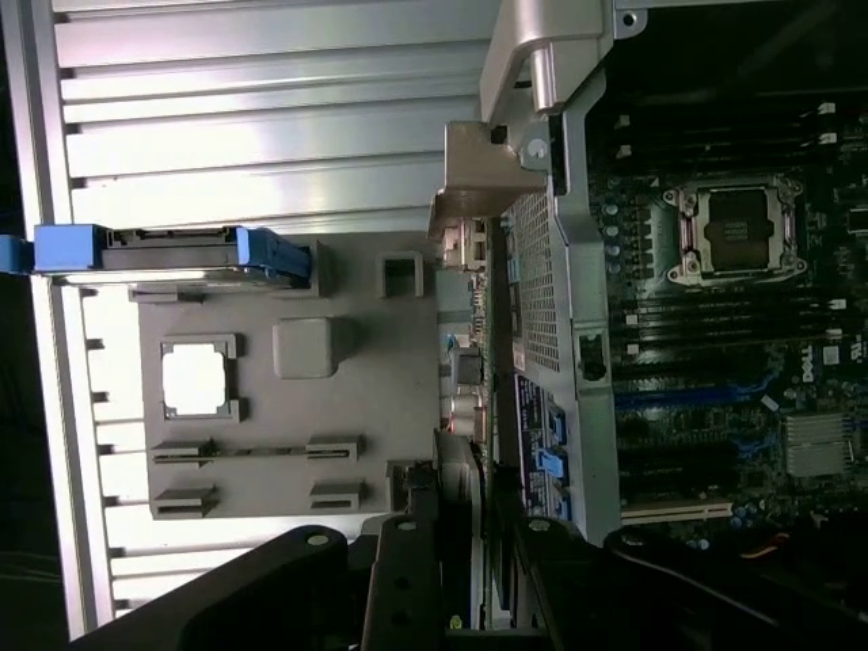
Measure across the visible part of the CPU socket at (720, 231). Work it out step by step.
Physical size ≈ 8.2 cm
Edges: (680, 234), (793, 227)
Size in pixels = √((793 − 680)² + (234 − 227)²) = 113 px
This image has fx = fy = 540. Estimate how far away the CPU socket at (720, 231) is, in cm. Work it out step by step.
Distance = focal length × physical size / size in pixels = 540 × 8.2 / 113 = 39.2 cm
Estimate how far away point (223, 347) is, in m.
0.377
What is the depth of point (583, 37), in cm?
22.7
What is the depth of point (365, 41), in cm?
38.7
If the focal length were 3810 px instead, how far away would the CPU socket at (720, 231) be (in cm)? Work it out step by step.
Distance = focal length × physical size / size in pixels = 3810 × 8.2 / 113 = 276.5 cm
